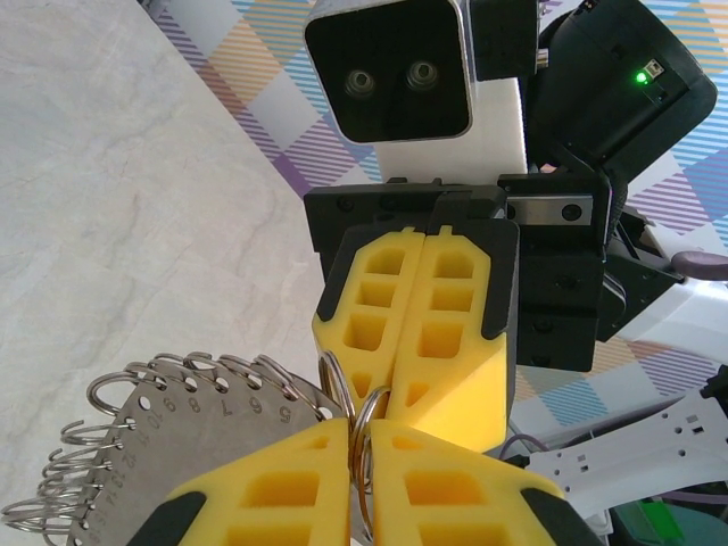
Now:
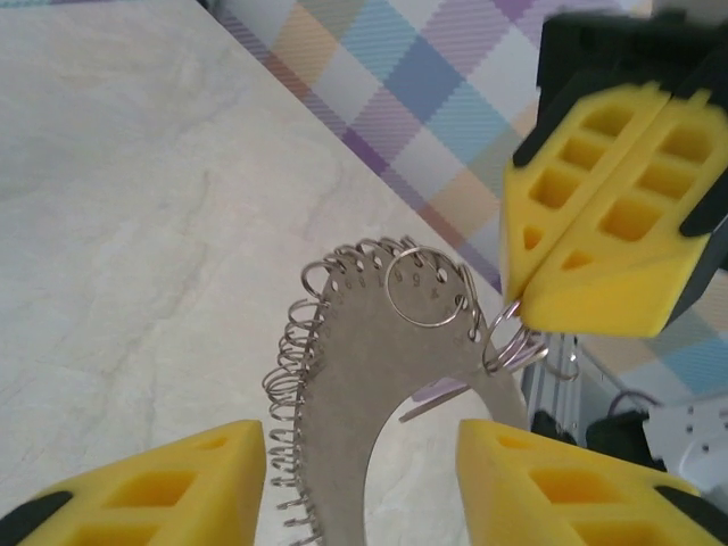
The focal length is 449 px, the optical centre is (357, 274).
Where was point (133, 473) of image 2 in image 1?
on the gripper
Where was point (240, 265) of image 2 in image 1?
[170, 304]
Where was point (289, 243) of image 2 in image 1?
[220, 280]
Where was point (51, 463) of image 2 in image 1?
out of view
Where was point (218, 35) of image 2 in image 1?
[154, 38]
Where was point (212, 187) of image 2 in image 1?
[141, 213]
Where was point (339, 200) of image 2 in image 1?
[271, 233]
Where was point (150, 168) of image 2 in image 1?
[73, 189]
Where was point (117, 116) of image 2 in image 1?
[35, 123]
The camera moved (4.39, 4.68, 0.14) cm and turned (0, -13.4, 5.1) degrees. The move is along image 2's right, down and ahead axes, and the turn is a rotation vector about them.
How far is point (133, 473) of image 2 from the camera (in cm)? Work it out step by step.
In image 1: it moves with the camera, so can't triangulate
Estimated depth ~ 7.0 cm
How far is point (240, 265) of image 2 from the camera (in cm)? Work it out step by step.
In image 1: (170, 304)
Lens distortion: small
Without the rotation = (170, 304) rotated by (0, 13.4, -5.1) degrees = (287, 313)
Shift in y = 313 - 265 = 48 px
Pixels from centre = 313 - 274 = 39 px
Depth = (focal length * move down - pixels from centre * move ahead) / shift = (449 * 4.68 - 39 * 0.14) / 48 = (2101.32 - 5.46) / 48 = 2095.86 / 48 = 43.7 cm
